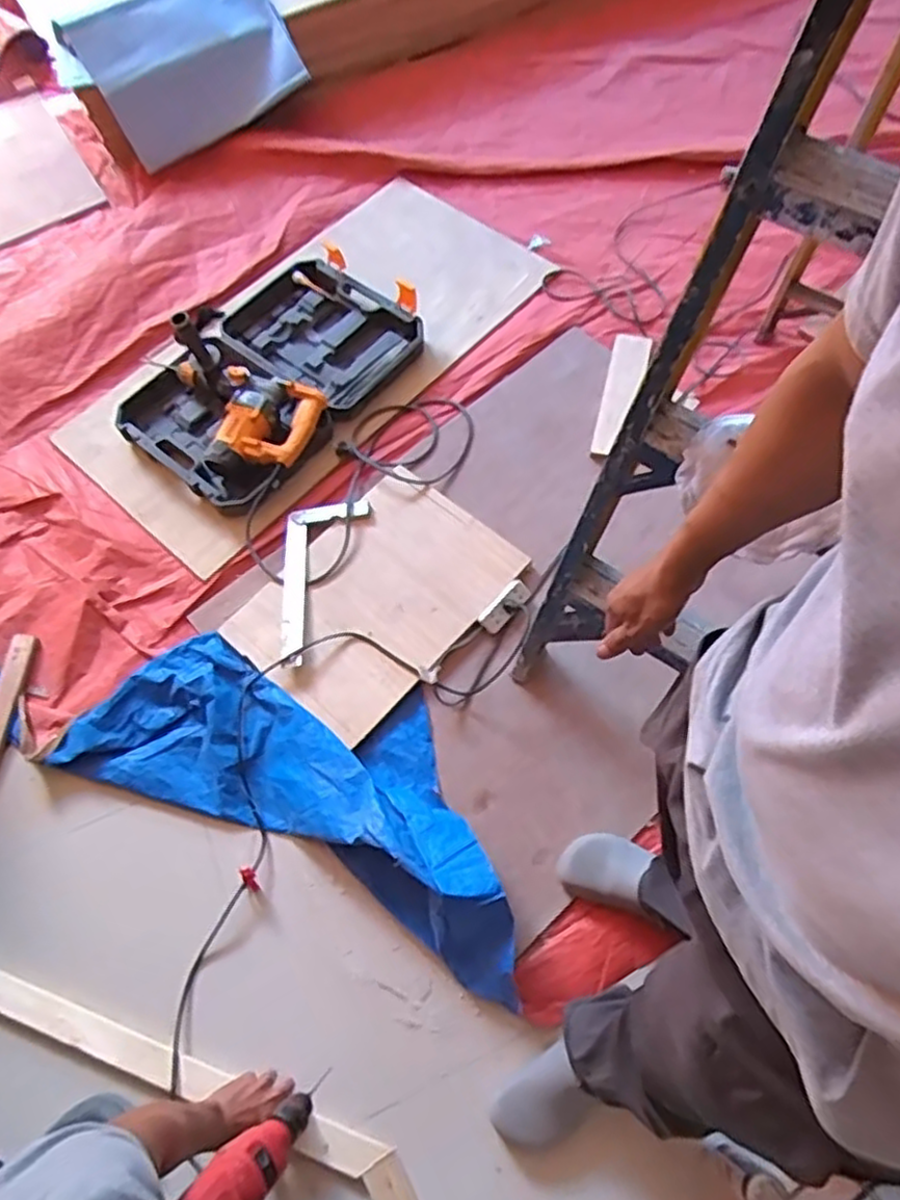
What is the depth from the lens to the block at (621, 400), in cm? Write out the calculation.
Edges: (633, 334), (606, 457)
Actual size across the line of sight ≈ 27.2 cm
Apparent size = √((633 - 606)² + (457 - 334)²) = 126 px
Focal length ≈ 740 px
Distance from the camera = focal length × actual size / apparent size = 740 × 27.2 / 126 = 159.7 cm
